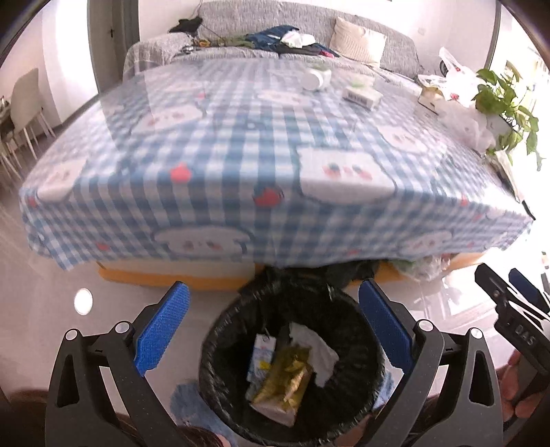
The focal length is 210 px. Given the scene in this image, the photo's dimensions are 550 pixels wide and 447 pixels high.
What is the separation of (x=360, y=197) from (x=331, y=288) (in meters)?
0.185

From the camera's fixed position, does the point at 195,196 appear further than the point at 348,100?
No

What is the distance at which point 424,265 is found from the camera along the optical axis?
15.67 inches

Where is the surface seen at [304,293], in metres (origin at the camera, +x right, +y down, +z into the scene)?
(0.050, 0.109, 0.329)

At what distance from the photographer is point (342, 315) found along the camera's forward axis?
33.0cm

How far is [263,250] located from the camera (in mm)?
258

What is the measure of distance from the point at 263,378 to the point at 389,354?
1.212 feet

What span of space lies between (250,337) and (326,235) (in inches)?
11.49

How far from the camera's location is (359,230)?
234 millimetres

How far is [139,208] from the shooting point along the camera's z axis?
18.4 cm

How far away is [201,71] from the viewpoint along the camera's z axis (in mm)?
396

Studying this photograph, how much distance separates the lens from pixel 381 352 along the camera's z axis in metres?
0.266

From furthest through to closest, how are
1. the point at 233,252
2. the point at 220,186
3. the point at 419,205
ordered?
the point at 233,252, the point at 419,205, the point at 220,186

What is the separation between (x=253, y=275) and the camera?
16.20 inches

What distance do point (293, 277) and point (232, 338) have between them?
0.151 metres

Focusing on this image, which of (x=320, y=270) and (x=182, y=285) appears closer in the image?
(x=182, y=285)

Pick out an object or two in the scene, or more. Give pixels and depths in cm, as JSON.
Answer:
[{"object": "black-lined trash bin", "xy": [220, 347], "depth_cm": 28.0}, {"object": "table", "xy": [241, 155], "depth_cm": 18.7}, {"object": "gold wrapper", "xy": [287, 378], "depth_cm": 30.3}, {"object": "white tissue", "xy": [318, 347], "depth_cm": 37.4}, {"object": "small carton", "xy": [261, 354], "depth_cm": 38.1}]

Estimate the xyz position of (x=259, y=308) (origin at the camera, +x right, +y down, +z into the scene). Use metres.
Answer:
(-0.024, 0.137, 0.334)
